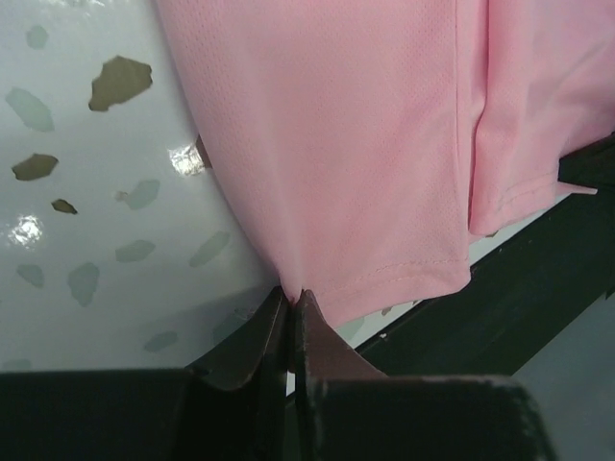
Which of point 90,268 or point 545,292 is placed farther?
point 545,292

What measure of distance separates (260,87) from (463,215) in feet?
0.362

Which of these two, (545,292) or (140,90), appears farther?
(545,292)

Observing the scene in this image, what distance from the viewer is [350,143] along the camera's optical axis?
0.141 m

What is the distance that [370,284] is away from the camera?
16.5 centimetres

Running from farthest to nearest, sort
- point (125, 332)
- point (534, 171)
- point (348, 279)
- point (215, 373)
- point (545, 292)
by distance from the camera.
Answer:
point (545, 292) → point (534, 171) → point (348, 279) → point (125, 332) → point (215, 373)

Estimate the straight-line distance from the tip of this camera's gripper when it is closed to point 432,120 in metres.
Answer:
0.092

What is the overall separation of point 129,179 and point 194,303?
4.9 cm

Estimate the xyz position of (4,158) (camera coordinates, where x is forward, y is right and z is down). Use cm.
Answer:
(9.4, -7.9, -1.9)

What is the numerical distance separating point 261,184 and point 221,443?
0.088 meters

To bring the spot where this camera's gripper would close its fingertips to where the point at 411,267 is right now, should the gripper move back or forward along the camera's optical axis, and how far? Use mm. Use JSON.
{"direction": "forward", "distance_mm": 25}

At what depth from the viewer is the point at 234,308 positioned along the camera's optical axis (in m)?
0.143

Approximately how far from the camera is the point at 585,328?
31.9cm

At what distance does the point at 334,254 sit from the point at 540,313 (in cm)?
19.6

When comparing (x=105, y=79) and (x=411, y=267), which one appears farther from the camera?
(x=411, y=267)

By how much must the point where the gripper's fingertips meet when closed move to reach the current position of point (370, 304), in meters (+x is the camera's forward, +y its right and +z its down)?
(0.019, 0.033, 0.007)

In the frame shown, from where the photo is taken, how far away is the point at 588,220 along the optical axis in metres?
0.262

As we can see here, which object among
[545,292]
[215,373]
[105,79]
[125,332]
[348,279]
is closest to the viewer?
[215,373]

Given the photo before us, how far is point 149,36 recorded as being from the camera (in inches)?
4.00

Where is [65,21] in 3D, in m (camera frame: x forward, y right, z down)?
(0.092, -0.062, -0.053)

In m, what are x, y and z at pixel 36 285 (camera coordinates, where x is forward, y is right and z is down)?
(0.107, -0.080, 0.015)

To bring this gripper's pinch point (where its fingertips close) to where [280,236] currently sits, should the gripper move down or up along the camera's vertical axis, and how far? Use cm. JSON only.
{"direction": "up", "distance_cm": 2.3}

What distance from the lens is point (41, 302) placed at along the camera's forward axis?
109 millimetres

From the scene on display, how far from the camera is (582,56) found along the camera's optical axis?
0.189 meters

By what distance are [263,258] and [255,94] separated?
5.7 centimetres

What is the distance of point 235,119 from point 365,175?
0.058m

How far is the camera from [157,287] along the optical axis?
0.125 m
